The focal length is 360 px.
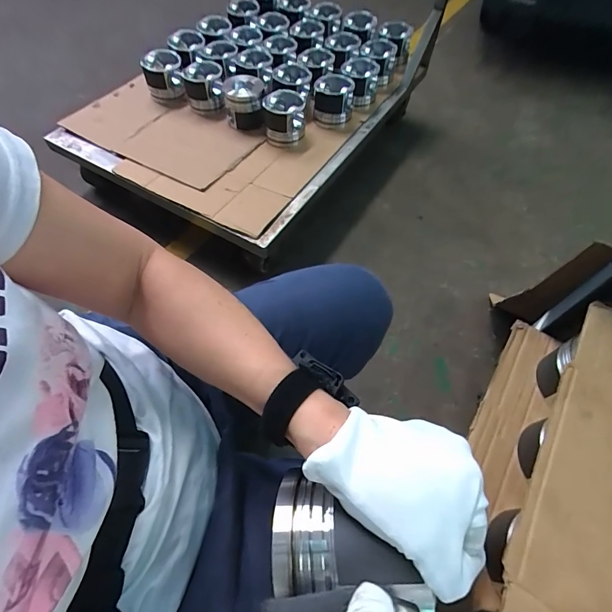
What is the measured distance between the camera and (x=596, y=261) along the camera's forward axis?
0.515 metres

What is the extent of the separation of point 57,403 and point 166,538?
0.164 m

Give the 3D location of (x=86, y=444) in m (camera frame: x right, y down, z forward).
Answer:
(-0.147, 0.093, 0.242)

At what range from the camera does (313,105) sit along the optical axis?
3.513 feet

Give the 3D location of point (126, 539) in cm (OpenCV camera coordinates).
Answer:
(-13.1, 17.1, 26.7)

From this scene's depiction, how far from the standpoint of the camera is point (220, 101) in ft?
3.187

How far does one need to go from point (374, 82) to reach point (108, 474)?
1.186 meters

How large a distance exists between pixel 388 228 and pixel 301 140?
0.379 meters

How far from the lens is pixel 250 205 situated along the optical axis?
0.864 meters

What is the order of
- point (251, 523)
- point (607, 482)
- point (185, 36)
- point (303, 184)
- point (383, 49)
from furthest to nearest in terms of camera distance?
point (383, 49)
point (185, 36)
point (303, 184)
point (607, 482)
point (251, 523)

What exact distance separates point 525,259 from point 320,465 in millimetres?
1110

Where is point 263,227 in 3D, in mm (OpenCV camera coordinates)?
(-97, -179, 826)

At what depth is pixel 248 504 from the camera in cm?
35.6

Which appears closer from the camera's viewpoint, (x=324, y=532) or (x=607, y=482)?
(x=324, y=532)

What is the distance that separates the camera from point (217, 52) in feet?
3.408

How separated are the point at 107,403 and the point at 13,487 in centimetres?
10.9

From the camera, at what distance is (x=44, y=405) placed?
0.626ft

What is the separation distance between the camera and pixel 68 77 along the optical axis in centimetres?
148.1

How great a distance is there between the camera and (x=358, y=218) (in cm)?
122.8

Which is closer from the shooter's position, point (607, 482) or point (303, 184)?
point (607, 482)

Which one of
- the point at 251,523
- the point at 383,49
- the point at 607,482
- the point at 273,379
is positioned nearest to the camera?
the point at 273,379

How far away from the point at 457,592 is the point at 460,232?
104.4 centimetres

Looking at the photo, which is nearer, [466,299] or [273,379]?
[273,379]
